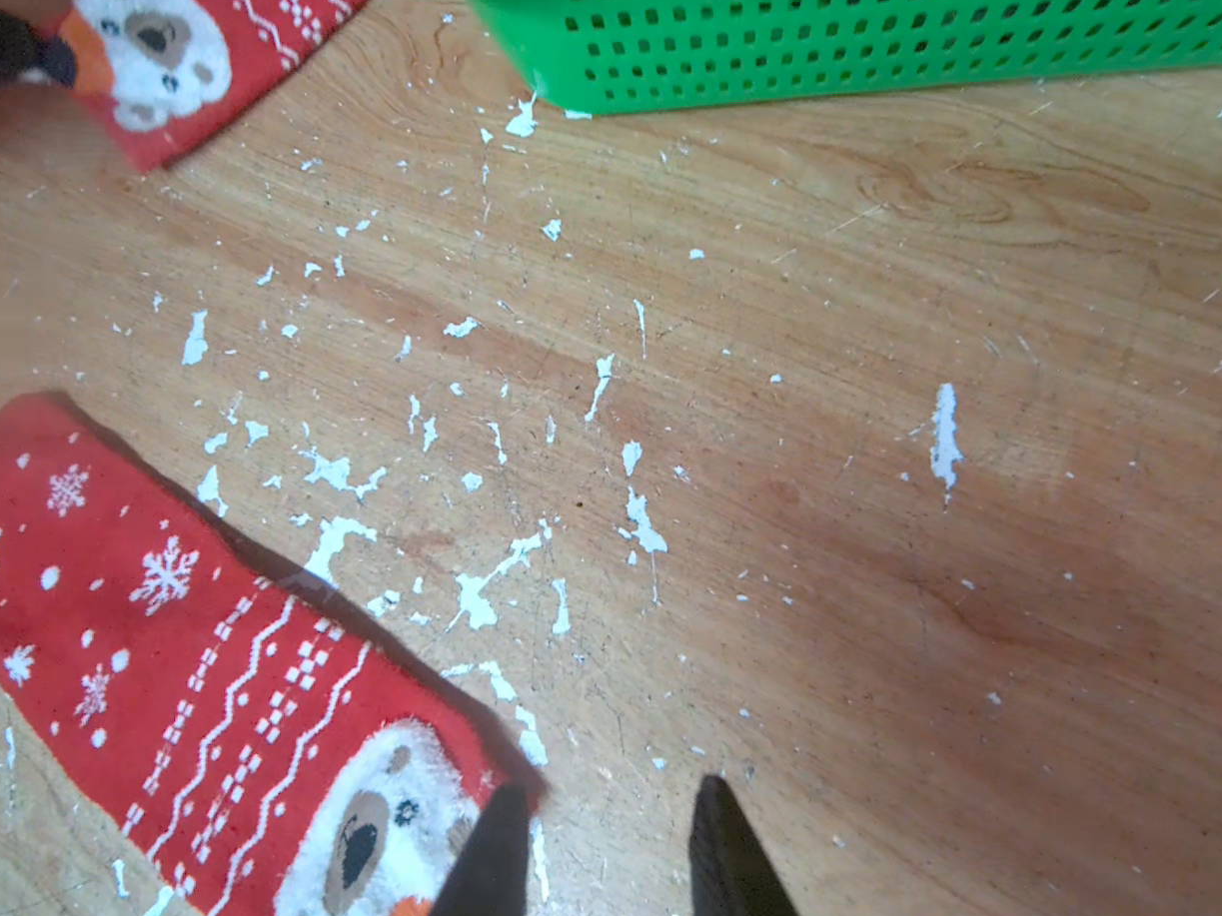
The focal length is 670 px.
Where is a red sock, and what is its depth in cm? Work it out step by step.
Position in the image: (289, 771)
Opposite edges: (101, 806), (279, 585)
Size in the image = √((279 − 101)² + (806 − 585)²) = 284 px
Actual size ≈ 8.1 cm
Depth = focal length × actual size / size in the image = 670 × 8.1 / 284 = 19.1 cm
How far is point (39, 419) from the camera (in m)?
0.24
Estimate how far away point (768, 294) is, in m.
0.21
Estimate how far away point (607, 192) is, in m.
0.23
